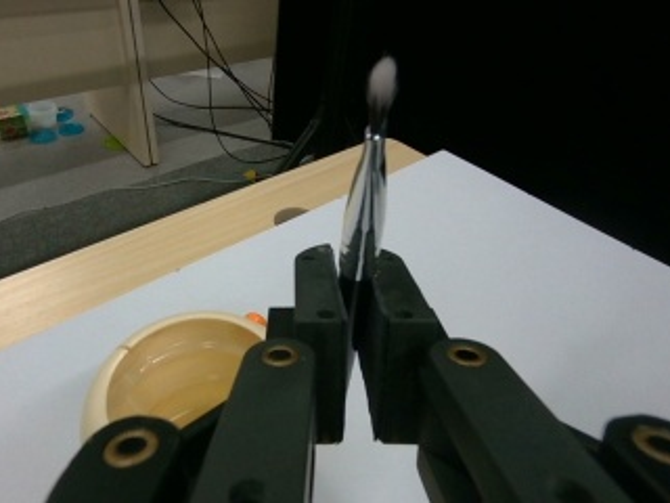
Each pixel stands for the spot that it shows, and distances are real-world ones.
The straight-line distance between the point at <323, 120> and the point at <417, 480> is one thousand three hundred thirteen millimetres.
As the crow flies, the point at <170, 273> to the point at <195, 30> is one thousand three hundred sixty-five millimetres.
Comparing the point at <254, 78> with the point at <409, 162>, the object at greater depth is the point at <254, 78>.
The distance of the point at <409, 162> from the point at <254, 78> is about one thousand seven hundred twenty-two millimetres.
